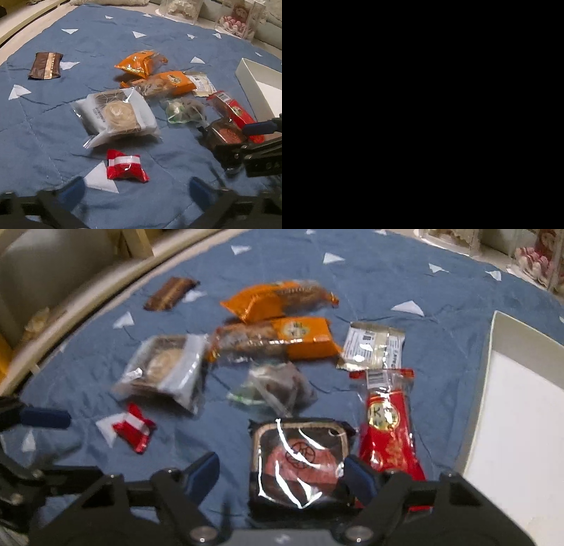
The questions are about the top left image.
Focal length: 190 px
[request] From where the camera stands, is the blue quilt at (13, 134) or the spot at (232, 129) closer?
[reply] the blue quilt at (13, 134)
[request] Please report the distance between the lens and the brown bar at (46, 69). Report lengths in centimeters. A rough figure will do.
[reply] approx. 28cm
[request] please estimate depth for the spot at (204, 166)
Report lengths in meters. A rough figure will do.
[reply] approx. 0.23m
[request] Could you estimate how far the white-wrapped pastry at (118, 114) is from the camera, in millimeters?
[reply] approx. 223mm
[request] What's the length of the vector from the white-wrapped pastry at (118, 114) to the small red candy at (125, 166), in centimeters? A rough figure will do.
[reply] approx. 6cm
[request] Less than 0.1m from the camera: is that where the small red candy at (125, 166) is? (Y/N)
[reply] N
